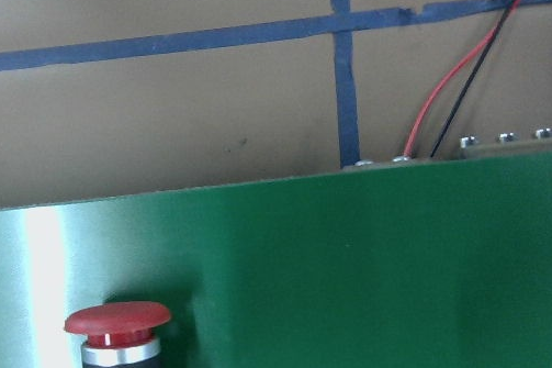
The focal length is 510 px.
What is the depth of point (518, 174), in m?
0.19
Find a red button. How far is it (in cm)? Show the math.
Pixel: (120, 324)
Opposite edges: (65, 327), (163, 323)
Apparent size = √((163 - 65)² + (327 - 323)²) = 98 px
Physical size ≈ 3.7 cm
Distance from the camera = focal length · physical size / apparent size = 510 · 3.7 / 98 = 19.3 cm
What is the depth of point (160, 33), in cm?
27.7
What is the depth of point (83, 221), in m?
0.21
